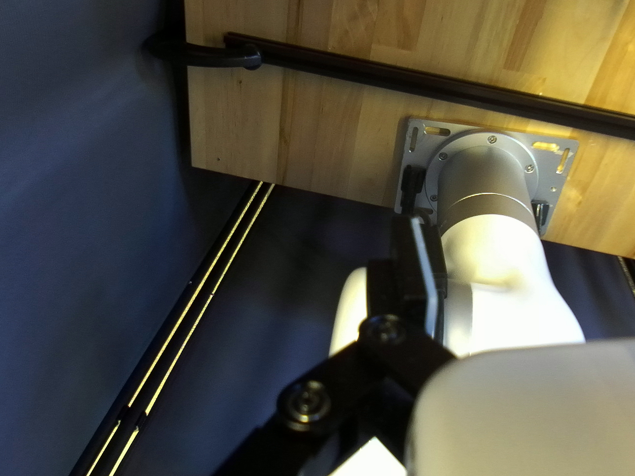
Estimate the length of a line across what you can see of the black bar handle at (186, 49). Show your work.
Real span ≈ 12.0 cm
Edge pixels: (143, 44), (262, 60)
Span in pixels = √((262 − 143)² + (60 − 44)²) = 120 px
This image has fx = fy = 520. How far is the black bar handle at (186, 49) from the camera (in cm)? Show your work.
Distance = focal length × real span ÷ span in pixels = 520 × 12.0 ÷ 120 = 52.0 cm
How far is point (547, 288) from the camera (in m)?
0.362
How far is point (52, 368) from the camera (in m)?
0.488
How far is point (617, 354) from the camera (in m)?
0.077
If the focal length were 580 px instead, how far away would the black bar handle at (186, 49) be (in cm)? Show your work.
Distance = focal length × real span ÷ span in pixels = 580 × 12.0 ÷ 120 = 58.0 cm
